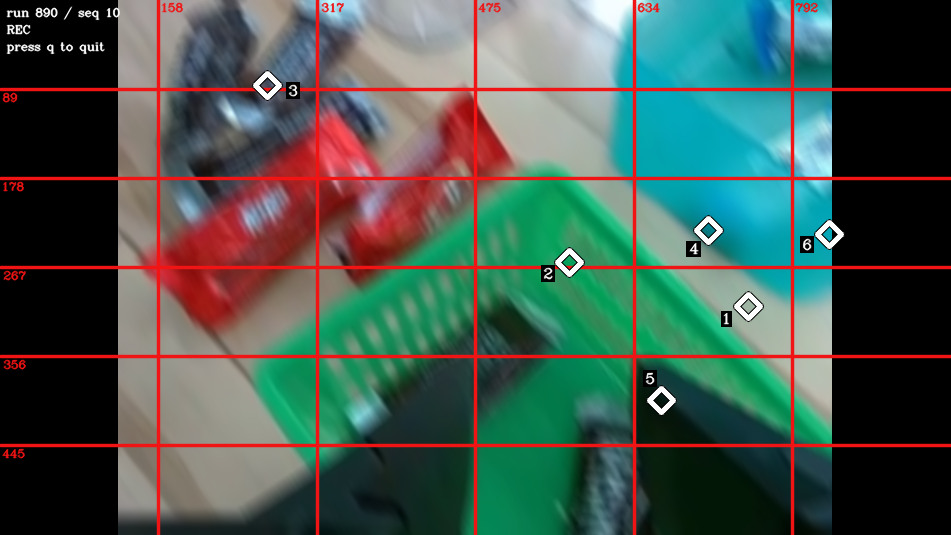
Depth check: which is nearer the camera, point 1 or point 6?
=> Point 6.
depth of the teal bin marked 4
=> 25 cm.
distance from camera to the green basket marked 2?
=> 21 cm.
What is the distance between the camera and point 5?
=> 9 cm.
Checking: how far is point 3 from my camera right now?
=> 27 cm.
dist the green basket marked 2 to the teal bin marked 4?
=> 7 cm.
